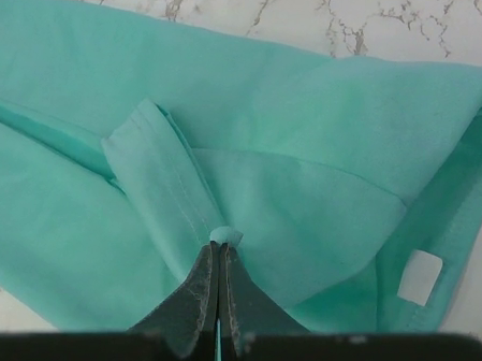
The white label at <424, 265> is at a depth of 0.21 metres.
